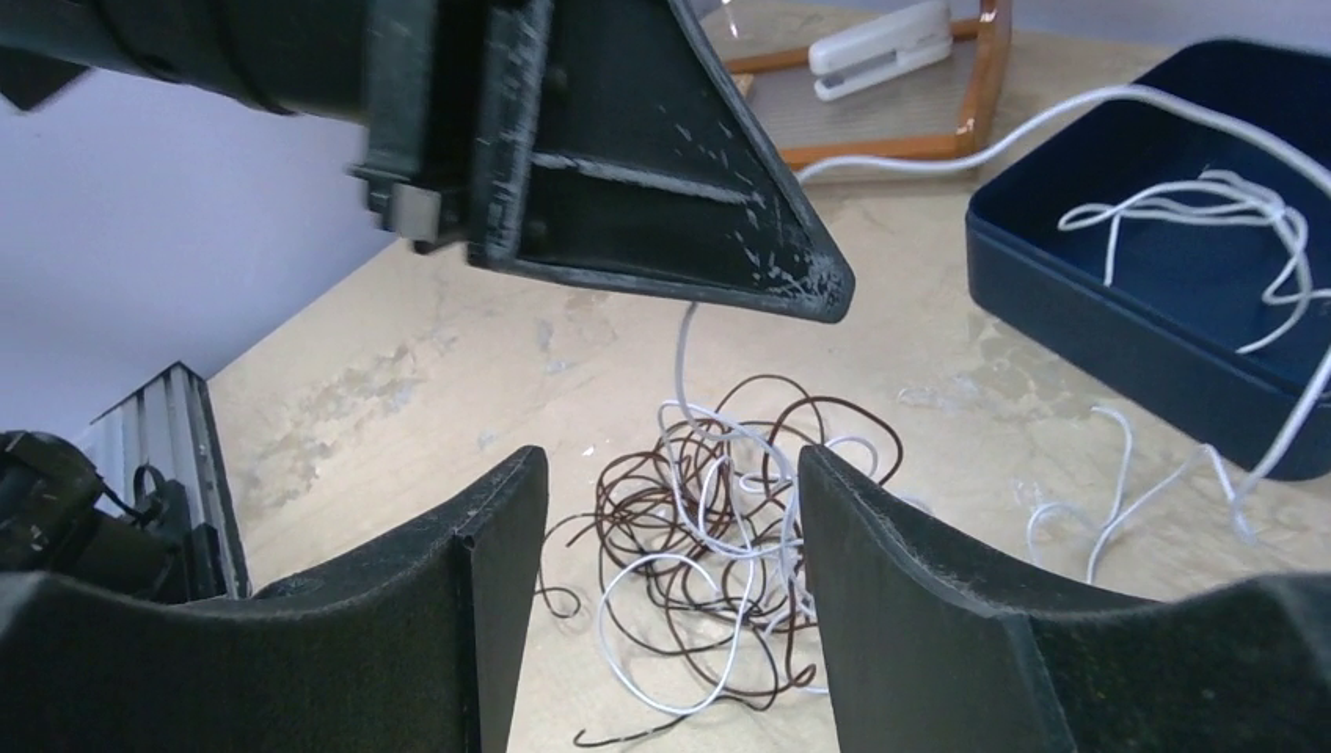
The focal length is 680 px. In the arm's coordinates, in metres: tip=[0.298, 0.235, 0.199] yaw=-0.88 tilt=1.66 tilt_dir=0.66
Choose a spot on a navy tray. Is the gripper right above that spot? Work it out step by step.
Navy tray: pixel (1148, 333)
Going straight down, the gripper lands at: (836, 721)
Error right in the image ≈ 0.159 m
Error up in the image ≈ 0.117 m
Image right, in the arm's axes = (cos(yaw), sin(yaw)) = (cos(-0.88), sin(-0.88)) = (0.637, -0.771)
Image up, in the arm's axes = (-sin(yaw), cos(yaw)) = (0.771, 0.637)
Move = error right × image right + error up × image up = 0.159 × (0.637, -0.771) + 0.117 × (0.771, 0.637) = (0.191, -0.048) m
Goal = tip + move = (0.298, 0.235) + (0.191, -0.048) = (0.489, 0.187) m
Distance to move = √(0.191² + (-0.048)²) = 0.197 m
Lined up (within 0.02 m)? 0.197 ≥ 0.02, so no
